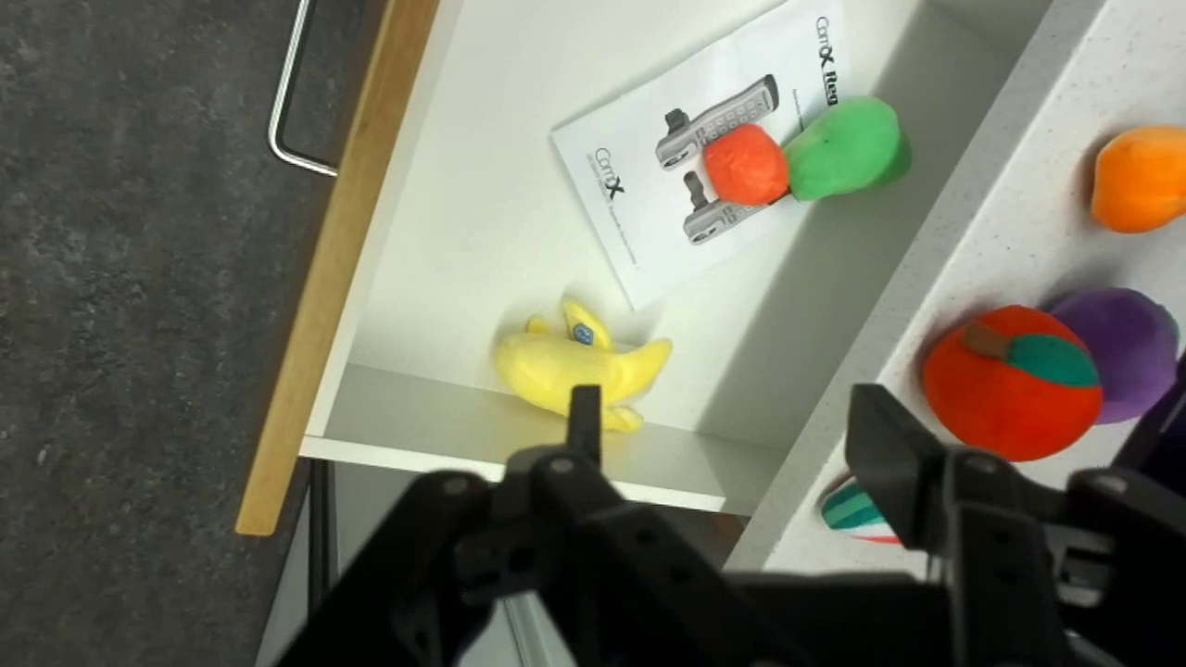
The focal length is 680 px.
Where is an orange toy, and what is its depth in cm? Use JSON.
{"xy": [1138, 200], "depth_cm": 34.6}
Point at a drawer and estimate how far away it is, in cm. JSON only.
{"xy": [809, 318], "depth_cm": 55.2}
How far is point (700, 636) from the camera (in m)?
0.074
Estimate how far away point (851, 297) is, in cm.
55.6
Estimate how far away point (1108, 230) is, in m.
0.373
